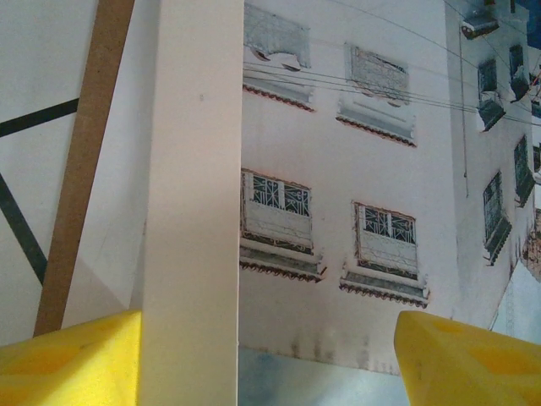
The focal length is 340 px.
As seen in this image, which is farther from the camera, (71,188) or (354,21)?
(354,21)

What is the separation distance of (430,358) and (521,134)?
5.52 inches

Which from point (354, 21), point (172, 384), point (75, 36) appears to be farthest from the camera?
point (354, 21)

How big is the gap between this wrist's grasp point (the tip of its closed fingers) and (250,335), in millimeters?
16

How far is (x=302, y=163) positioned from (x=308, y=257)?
0.110 feet

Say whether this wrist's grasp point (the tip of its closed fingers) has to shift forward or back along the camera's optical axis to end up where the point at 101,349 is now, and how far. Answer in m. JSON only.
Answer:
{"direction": "back", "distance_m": 0.024}

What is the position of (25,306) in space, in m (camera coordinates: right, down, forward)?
(-0.066, 0.027, 0.089)

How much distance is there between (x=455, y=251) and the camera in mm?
137

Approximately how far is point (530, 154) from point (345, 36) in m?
0.11

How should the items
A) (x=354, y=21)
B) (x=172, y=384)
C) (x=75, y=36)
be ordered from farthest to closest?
(x=354, y=21) → (x=75, y=36) → (x=172, y=384)

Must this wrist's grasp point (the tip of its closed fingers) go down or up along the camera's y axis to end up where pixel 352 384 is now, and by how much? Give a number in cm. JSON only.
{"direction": "down", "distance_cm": 2.7}

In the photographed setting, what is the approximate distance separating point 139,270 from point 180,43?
0.07 metres

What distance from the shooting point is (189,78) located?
0.09m

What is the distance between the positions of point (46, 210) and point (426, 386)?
110 millimetres

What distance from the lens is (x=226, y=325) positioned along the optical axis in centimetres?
8.7

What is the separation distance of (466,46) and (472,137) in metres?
0.05

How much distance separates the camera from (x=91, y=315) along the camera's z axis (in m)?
0.09

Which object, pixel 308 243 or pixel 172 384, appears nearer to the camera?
pixel 172 384

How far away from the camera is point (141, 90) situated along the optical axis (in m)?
0.11

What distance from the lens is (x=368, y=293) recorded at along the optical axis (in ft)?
0.40

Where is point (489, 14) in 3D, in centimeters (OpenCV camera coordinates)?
(11.3, -9.7, 16.9)

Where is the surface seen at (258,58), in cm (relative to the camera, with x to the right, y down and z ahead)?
(-0.4, -5.4, 12.3)

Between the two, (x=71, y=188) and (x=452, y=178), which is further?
(x=452, y=178)

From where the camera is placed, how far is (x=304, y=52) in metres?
0.13

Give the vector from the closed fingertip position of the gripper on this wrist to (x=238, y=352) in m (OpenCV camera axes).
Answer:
(-0.011, 0.012, 0.010)

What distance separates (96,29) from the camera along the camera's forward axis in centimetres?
10.7

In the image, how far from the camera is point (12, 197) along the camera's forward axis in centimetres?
9.3
